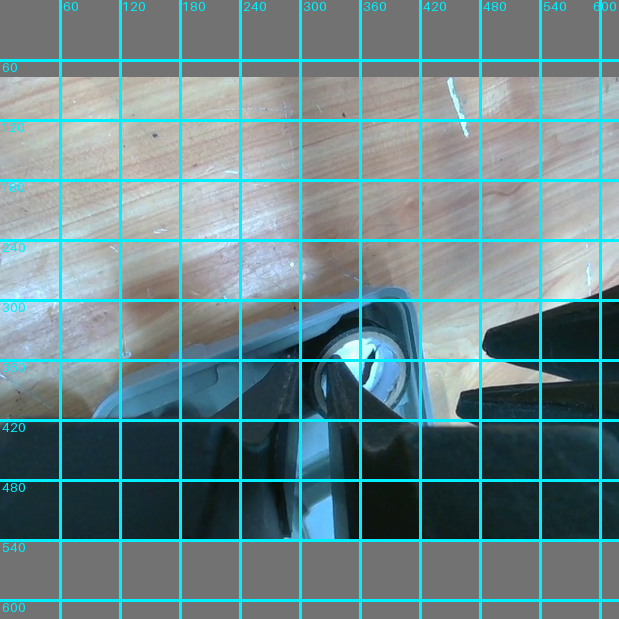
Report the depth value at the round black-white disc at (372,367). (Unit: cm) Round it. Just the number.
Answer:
15
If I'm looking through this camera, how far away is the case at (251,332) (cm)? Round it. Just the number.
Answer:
13
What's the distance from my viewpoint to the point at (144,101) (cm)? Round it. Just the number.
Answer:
12
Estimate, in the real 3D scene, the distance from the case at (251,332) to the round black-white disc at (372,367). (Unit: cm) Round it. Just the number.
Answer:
5
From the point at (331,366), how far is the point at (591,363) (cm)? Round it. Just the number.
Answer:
9
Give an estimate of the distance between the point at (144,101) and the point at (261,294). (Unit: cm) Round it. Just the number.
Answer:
7
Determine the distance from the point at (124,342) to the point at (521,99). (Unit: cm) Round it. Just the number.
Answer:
21
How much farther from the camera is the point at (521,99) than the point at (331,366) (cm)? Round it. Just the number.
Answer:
6
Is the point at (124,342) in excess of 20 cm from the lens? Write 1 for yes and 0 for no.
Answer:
0
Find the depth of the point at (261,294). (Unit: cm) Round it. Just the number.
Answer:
15
